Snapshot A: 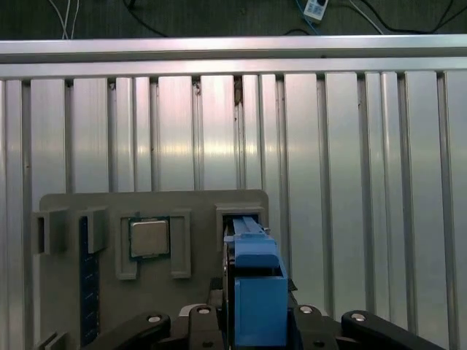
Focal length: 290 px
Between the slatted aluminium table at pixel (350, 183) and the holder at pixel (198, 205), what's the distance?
146mm or so.

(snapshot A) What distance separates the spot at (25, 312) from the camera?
Estimated at 264mm.

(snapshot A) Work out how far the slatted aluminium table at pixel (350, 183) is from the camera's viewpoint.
Estimated at 277mm.

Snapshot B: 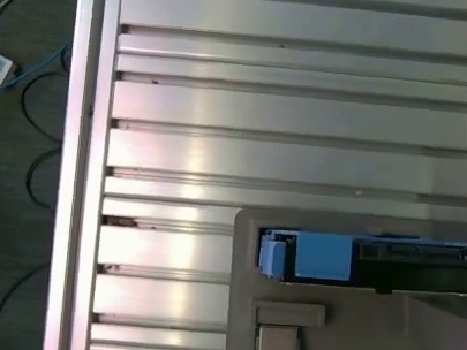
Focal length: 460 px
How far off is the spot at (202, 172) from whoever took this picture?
It's about 381mm away.

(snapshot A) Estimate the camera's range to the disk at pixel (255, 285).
The depth is 113mm.

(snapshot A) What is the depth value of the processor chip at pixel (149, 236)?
Roughly 253mm from the viewpoint.

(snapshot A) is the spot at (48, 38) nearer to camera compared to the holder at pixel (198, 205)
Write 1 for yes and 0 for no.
0

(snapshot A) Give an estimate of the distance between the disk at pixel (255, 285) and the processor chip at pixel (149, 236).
162mm or so.

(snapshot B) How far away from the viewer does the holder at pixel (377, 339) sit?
It's roughly 353mm from the lens.

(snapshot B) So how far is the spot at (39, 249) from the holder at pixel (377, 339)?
About 1065mm.

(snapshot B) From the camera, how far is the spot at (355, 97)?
It's roughly 385mm from the lens.

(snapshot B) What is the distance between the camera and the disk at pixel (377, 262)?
Looks like 215mm.

